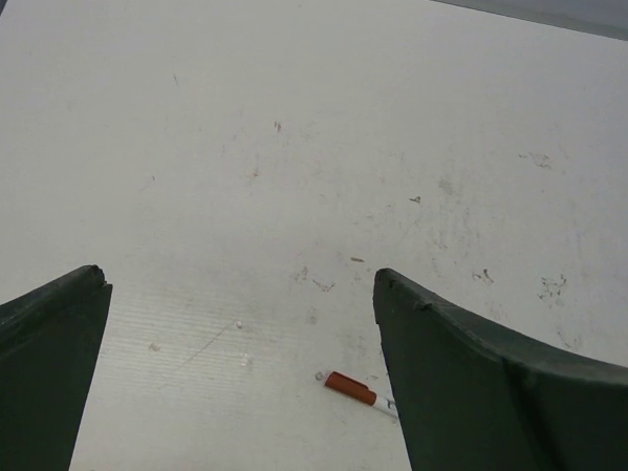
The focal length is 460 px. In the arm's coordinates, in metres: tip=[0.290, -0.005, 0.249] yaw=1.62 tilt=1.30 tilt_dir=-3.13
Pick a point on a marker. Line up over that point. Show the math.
Marker: pixel (346, 386)
Going straight down, the gripper lands at: (208, 363)
Error right in the picture ≈ 0.112 m
Error up in the picture ≈ -0.016 m
Picture right, in the arm's axes = (cos(yaw), sin(yaw)) = (cos(1.62), sin(1.62)) = (-0.049, 0.999)
Picture up, in the arm's axes = (-sin(yaw), cos(yaw)) = (-0.999, -0.049)
Move = error right · picture right + error up · picture up = 0.112 · (-0.049, 0.999) + (-0.016) · (-0.999, -0.049) = (0.010, 0.113) m
Target = tip + move = (0.290, -0.005) + (0.010, 0.113) = (0.300, 0.108) m
Length of the move = √(0.010² + 0.113²) = 0.113 m
Lined up to begin with (within 0.02 m)? 0.113 ≥ 0.02, so no
